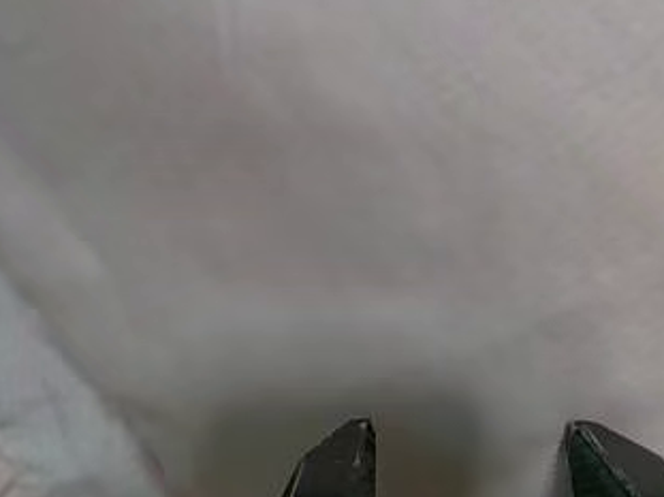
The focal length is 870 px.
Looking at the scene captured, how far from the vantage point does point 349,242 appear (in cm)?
11.1

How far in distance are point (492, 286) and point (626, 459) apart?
2.8cm

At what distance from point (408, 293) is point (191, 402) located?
40 millimetres

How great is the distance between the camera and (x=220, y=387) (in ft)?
0.41

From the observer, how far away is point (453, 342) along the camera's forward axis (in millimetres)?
109

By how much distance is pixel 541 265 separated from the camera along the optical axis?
105 millimetres

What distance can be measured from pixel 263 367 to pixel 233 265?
0.01m

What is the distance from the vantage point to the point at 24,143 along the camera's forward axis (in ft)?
0.44

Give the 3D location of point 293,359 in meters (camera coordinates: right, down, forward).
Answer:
(-0.005, 0.015, 0.117)

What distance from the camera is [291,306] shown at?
0.12 meters

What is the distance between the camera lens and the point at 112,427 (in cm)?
14.0

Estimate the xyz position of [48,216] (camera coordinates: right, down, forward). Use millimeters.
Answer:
(-43, -4, 136)

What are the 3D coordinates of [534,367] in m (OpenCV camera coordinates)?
(0.025, 0.015, 0.107)

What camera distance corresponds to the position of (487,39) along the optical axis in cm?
9.7

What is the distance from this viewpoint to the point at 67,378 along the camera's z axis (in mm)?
141

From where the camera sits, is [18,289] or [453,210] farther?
[18,289]

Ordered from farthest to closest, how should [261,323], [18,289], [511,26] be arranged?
[18,289]
[261,323]
[511,26]

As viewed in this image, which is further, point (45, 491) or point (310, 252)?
point (45, 491)

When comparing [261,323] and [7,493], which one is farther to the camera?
[7,493]

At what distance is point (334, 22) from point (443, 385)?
0.150ft

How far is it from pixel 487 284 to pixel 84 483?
7.9 cm

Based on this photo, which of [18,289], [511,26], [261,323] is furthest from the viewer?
[18,289]

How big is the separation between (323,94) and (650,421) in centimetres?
6.1
